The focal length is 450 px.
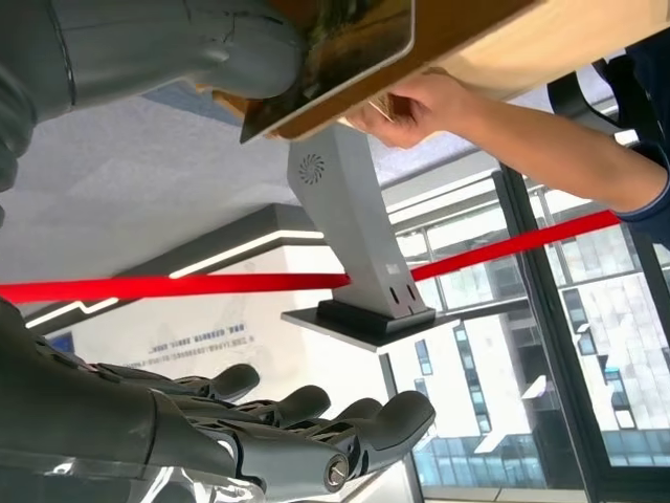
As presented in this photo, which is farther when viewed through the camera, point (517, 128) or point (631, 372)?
point (631, 372)

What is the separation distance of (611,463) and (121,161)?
3043 millimetres

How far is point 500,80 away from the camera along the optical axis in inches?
19.36

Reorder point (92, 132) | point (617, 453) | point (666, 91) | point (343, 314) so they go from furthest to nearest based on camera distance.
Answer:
point (617, 453), point (92, 132), point (343, 314), point (666, 91)

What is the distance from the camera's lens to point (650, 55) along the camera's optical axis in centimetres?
73.3

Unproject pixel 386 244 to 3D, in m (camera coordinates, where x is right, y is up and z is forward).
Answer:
(0.140, 0.018, 1.253)

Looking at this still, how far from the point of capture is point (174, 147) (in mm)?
2037

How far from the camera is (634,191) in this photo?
55.1 cm

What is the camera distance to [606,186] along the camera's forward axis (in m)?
0.539

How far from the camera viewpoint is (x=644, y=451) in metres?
2.621

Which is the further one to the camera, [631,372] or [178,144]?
[631,372]

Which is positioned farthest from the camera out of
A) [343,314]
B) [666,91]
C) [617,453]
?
[617,453]

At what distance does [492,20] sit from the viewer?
126mm

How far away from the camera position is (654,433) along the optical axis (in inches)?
102.90

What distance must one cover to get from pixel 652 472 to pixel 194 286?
266.3cm

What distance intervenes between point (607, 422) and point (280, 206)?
2393mm

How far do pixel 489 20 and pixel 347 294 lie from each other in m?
1.099

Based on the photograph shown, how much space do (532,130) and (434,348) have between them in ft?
10.889

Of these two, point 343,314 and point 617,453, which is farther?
point 617,453

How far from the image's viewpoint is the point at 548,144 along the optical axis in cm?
49.4

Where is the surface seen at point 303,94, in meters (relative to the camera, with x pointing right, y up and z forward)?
(-0.008, 0.039, 0.113)

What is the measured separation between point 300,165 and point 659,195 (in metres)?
0.902

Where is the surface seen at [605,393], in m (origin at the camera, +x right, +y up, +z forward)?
(1.602, -0.844, 2.763)
